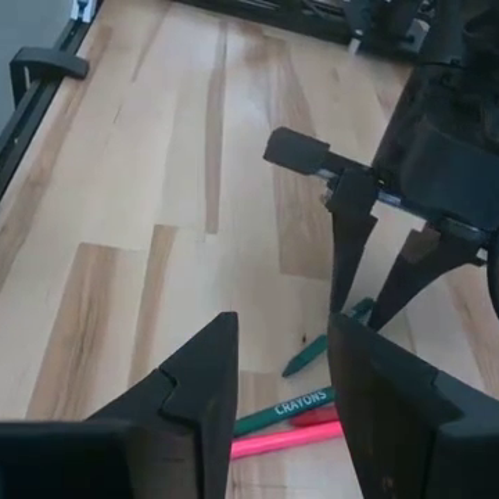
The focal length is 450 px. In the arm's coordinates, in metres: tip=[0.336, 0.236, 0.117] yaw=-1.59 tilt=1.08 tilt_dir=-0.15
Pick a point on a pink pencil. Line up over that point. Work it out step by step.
Pink pencil: at (262, 444)
Going straight down, the gripper lands at: (191, 476)
Offset right in the image ≈ 0.033 m
Offset up in the image ≈ 0.016 m
Image right, in the arm's axes = (cos(yaw), sin(yaw)) = (cos(-1.59), sin(-1.59)) = (-0.019, -1.000)
Image up, in the arm's axes = (-sin(yaw), cos(yaw)) = (1.000, -0.019)
Move = offset right × image right + offset up × image up = 0.033 × (-0.019, -1.000) + 0.016 × (1.000, -0.019) = (0.015, -0.033) m
New position = tip + move = (0.336, 0.236) + (0.015, -0.033) = (0.351, 0.203) m
Length of the move = √(0.015² + (-0.033)²) = 0.036 m
Already lined up (within 0.02 m)? 0.036 ≥ 0.02, so no
